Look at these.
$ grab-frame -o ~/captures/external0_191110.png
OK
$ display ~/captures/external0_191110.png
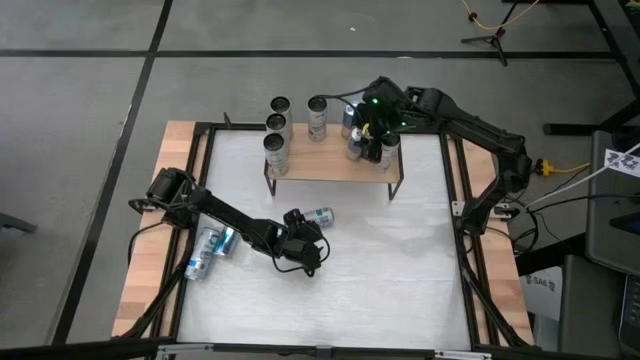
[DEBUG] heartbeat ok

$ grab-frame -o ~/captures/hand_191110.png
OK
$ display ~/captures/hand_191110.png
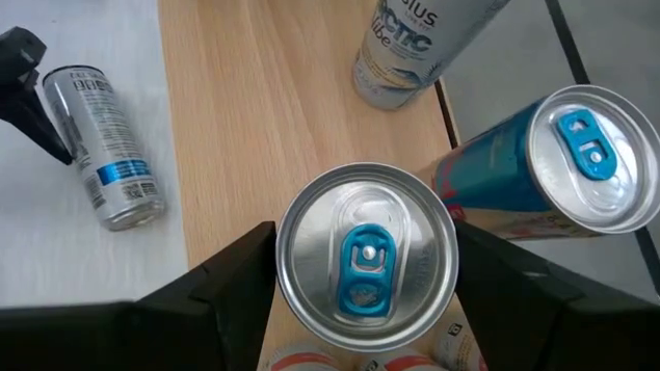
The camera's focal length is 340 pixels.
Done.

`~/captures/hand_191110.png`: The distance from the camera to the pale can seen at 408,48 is 0.176 m.
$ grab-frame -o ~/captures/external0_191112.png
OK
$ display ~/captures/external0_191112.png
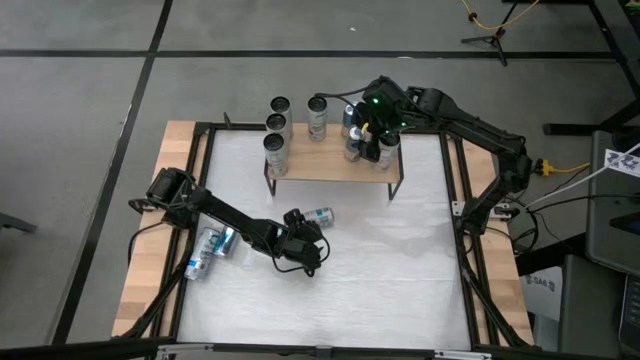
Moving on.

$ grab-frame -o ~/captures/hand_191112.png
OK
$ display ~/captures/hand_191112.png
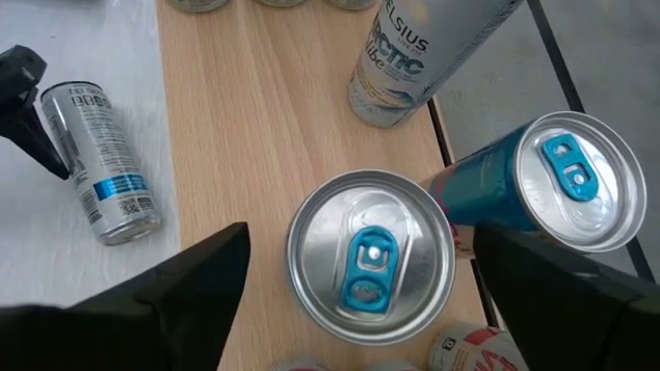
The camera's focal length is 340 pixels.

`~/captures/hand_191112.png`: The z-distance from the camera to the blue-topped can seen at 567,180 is 0.115 m.
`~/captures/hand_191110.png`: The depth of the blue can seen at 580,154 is 0.109 m.
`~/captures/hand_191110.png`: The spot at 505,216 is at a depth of 0.127 m.
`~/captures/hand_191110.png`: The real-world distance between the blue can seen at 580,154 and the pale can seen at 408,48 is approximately 0.100 m.
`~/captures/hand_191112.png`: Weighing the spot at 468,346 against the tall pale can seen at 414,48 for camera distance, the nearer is the tall pale can seen at 414,48.
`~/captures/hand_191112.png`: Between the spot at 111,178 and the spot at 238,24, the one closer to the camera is the spot at 238,24.
